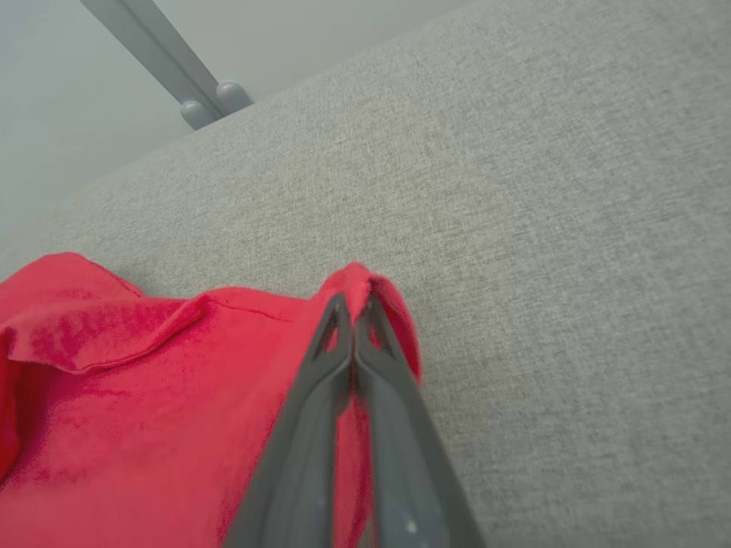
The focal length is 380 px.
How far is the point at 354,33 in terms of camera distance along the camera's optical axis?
0.480 metres

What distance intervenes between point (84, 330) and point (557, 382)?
0.606ft

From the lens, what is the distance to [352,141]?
0.195 metres

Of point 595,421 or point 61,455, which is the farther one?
point 61,455

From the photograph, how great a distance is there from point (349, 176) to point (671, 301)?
0.433 ft

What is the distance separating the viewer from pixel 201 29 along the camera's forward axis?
453 mm

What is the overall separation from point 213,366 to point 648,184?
17.6cm

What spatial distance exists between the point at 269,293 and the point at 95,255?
0.510ft

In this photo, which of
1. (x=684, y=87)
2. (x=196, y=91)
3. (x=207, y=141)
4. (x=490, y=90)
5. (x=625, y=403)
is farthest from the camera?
(x=196, y=91)

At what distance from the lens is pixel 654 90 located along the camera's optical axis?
0.497 ft

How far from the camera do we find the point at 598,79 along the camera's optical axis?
0.532 ft

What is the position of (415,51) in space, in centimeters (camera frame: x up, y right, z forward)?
(12.9, 2.9, 21.7)

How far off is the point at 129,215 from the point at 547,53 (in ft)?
0.854

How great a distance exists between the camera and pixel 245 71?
1.673 feet

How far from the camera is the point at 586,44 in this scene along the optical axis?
0.174 meters

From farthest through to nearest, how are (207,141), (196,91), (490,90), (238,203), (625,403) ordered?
1. (196,91)
2. (207,141)
3. (238,203)
4. (490,90)
5. (625,403)

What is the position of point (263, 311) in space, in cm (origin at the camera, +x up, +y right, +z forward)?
(-1.6, -4.2, 15.4)

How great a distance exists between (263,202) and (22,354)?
126 millimetres

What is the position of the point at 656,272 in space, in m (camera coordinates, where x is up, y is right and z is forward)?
(0.001, 0.091, 0.123)

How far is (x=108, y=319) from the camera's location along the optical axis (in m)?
0.157

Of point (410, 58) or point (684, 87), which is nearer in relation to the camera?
point (684, 87)

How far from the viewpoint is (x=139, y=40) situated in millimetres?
452

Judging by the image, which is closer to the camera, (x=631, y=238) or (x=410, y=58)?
(x=631, y=238)
